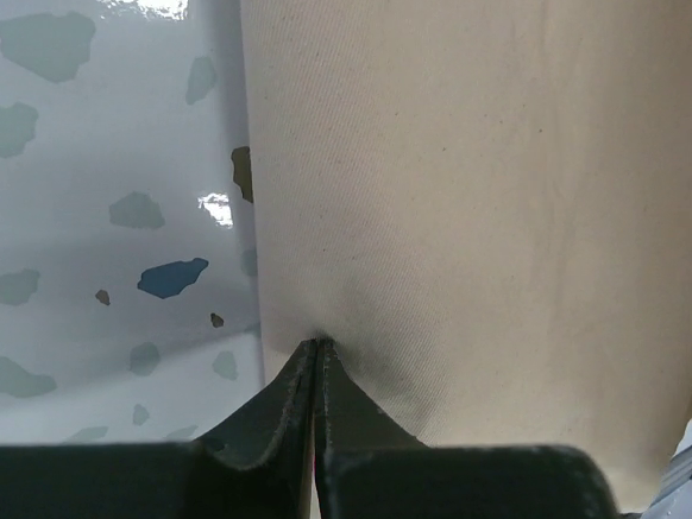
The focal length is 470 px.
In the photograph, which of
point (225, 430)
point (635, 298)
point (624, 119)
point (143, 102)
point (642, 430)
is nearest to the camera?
point (225, 430)

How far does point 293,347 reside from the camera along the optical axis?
0.160 metres

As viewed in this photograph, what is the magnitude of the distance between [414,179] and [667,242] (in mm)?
155

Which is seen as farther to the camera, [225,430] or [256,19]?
[256,19]

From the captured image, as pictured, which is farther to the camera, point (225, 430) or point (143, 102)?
point (143, 102)

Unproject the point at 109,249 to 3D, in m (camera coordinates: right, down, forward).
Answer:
(-0.061, -0.002, 0.120)

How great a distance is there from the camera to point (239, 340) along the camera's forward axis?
6.05 inches

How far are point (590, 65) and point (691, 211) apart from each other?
0.338 ft

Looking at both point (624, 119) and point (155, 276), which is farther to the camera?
point (624, 119)

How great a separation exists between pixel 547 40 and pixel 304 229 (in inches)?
4.30

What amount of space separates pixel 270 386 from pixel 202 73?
3.02 inches

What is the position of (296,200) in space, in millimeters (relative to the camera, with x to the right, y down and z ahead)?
(-15, -18, 141)

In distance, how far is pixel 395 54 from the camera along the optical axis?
137 millimetres

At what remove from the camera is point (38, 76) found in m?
0.097

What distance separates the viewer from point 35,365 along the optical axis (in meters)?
0.122

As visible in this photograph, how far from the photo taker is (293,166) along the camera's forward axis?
5.37 inches

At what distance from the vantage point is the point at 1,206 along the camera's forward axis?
0.103m

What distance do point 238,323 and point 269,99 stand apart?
0.231ft

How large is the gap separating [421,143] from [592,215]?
102 mm

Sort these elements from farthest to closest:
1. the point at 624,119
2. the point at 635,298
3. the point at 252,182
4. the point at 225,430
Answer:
1. the point at 635,298
2. the point at 624,119
3. the point at 252,182
4. the point at 225,430

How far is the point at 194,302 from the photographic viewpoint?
0.457ft

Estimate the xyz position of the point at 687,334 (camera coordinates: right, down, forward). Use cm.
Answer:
(18.6, 4.1, 24.9)

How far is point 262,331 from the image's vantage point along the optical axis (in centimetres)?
15.7
